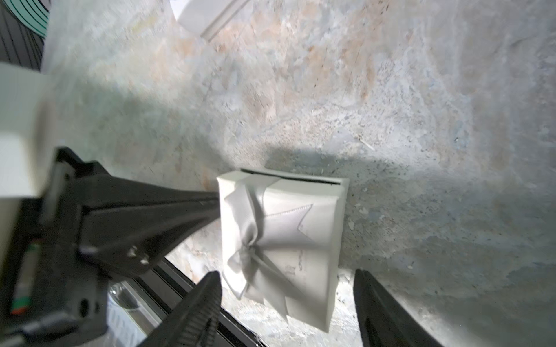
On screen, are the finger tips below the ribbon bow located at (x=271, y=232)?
Yes.
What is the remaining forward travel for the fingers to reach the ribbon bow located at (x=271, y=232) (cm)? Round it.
I'd say 2cm.
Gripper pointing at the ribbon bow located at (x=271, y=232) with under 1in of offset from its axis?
yes
